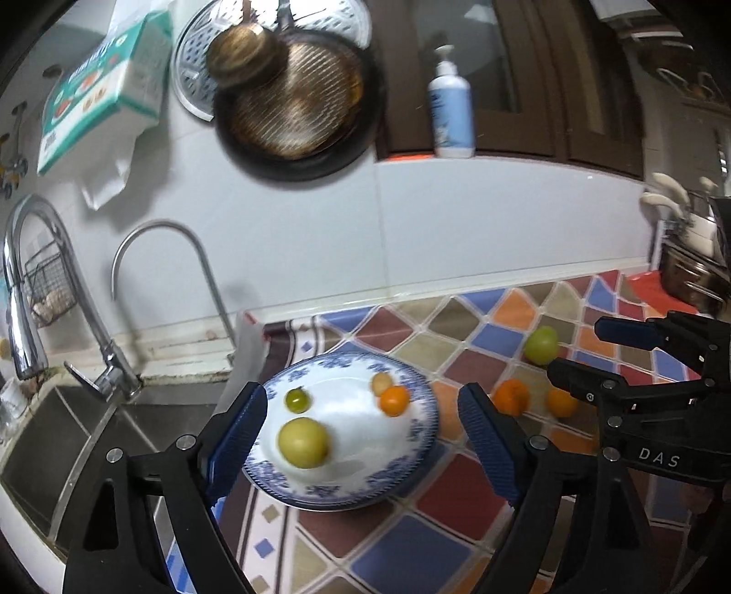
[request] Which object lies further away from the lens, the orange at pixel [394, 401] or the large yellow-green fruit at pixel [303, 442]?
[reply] the orange
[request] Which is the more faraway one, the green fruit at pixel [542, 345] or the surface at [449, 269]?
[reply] the surface at [449, 269]
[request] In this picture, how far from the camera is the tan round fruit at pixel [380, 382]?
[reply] 30.6 cm
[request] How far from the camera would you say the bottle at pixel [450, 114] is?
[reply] 31.9 cm
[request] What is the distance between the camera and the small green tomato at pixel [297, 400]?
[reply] 29.6 cm
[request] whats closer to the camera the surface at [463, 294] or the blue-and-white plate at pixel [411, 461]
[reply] the blue-and-white plate at pixel [411, 461]
